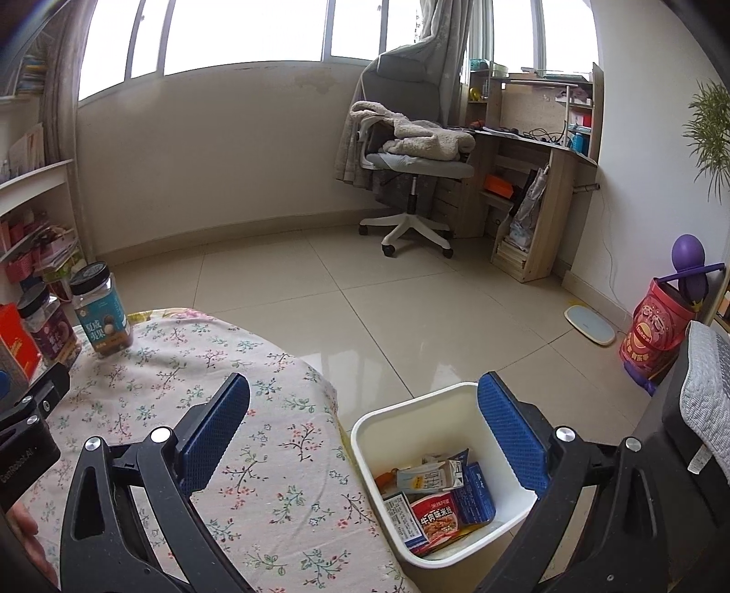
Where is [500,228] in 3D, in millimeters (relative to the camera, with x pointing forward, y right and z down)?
(1337, 713, -368)

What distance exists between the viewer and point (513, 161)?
1.394 m

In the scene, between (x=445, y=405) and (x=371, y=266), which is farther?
(x=371, y=266)

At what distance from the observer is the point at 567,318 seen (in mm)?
1000

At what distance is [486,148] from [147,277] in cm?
206.2

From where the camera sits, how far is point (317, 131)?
140.0 centimetres

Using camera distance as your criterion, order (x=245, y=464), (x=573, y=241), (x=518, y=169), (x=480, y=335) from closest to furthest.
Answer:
(x=245, y=464)
(x=480, y=335)
(x=573, y=241)
(x=518, y=169)

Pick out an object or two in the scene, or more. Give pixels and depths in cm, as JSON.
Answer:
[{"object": "table", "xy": [273, 456], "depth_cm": 28.2}, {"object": "white bin", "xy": [365, 438], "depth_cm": 34.4}]

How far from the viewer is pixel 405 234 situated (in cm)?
168.2

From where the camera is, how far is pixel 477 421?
1.275 feet

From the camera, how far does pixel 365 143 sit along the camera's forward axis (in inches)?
54.48

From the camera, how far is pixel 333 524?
0.218m

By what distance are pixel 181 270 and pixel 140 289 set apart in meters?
0.246

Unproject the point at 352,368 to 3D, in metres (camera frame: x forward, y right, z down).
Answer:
(0.769, -0.034, 0.196)

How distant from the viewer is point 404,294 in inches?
43.67

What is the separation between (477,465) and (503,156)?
5.650 feet

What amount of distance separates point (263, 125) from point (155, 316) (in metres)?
1.274

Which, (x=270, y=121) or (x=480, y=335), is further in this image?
(x=270, y=121)
